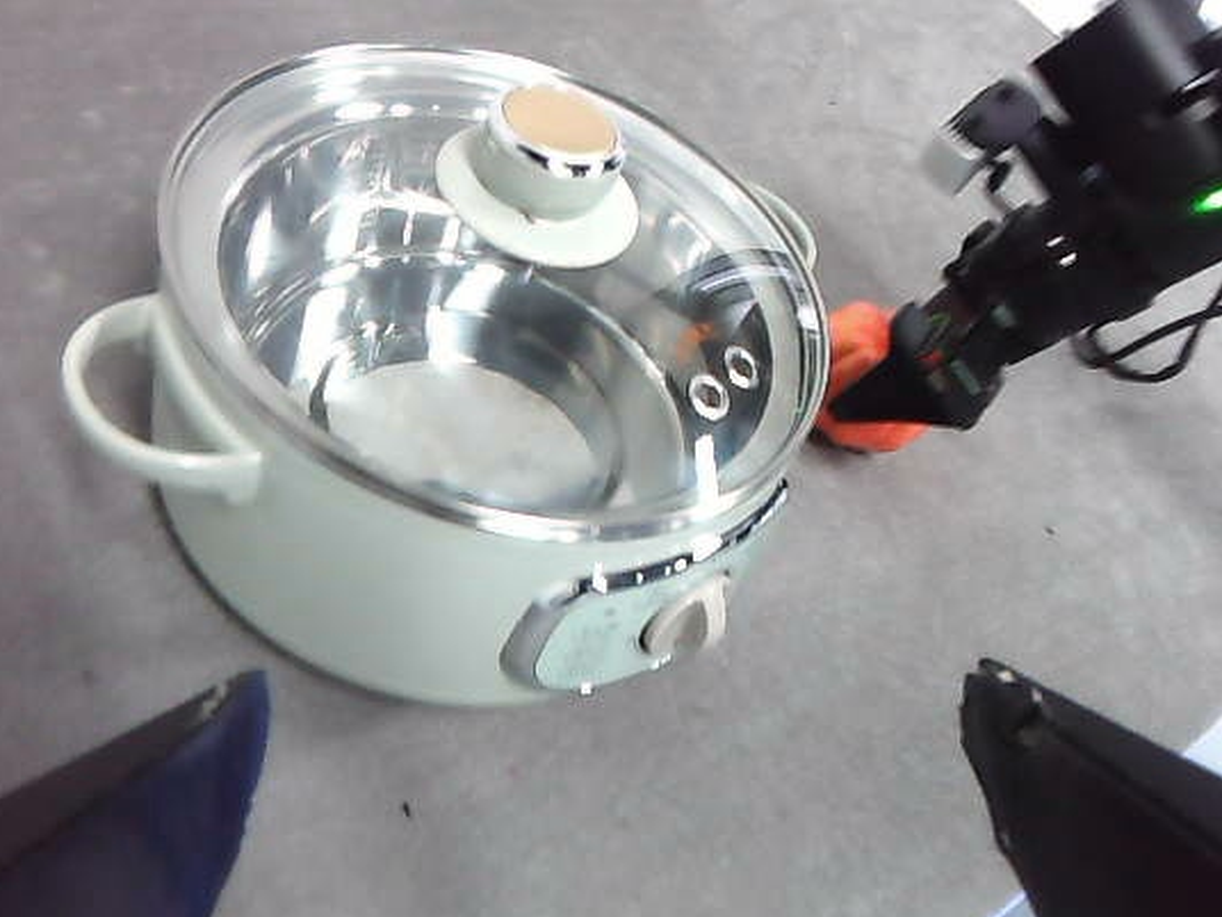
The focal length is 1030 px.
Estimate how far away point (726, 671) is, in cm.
46.6
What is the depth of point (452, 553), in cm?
31.5
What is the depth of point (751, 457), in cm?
36.5
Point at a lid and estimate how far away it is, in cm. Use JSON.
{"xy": [459, 265], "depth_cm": 45.6}
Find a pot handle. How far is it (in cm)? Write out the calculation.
Position in the image: (226, 475)
Opposite edges: (89, 318), (203, 492)
Apparent size = sqrt((203 - 89)**2 + (492 - 318)**2) = 208 px
Actual size ~ 6.7 cm
Distance from the camera = focal length * actual size / apparent size = 1030 * 6.7 / 208 = 33.2 cm
